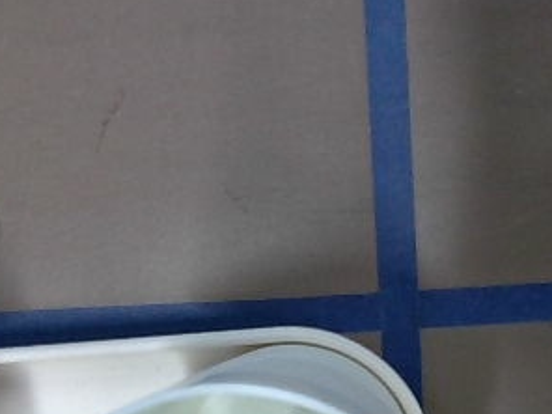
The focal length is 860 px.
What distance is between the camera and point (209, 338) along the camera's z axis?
21.8 cm

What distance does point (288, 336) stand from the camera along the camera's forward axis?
0.699 feet

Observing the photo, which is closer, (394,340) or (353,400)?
(353,400)

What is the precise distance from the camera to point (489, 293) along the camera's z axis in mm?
211

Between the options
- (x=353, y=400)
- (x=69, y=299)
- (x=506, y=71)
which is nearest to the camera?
(x=353, y=400)

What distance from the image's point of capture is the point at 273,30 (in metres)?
0.21

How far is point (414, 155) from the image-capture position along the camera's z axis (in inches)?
8.35

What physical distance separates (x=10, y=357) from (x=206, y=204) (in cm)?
6.2

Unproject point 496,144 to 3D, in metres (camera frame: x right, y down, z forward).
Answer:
(0.054, -0.016, 0.209)

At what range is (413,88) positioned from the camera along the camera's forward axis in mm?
211

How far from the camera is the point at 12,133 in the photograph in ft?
0.74

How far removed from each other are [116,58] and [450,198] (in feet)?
0.29

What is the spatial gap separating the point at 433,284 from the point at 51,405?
0.10 metres

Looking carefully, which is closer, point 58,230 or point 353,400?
point 353,400

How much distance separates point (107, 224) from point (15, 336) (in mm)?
38

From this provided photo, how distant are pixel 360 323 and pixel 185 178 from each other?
57 millimetres

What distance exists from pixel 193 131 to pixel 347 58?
0.138 feet

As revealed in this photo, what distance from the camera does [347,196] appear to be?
21.5 centimetres

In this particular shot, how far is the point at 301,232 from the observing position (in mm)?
217

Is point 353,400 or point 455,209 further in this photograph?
point 455,209

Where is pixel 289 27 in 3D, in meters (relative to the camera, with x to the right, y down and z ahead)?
(0.004, -0.043, 0.215)

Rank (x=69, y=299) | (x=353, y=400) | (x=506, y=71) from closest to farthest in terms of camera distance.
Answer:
(x=353, y=400) < (x=506, y=71) < (x=69, y=299)

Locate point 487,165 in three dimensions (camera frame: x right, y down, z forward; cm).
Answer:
(5.2, -1.1, 20.9)
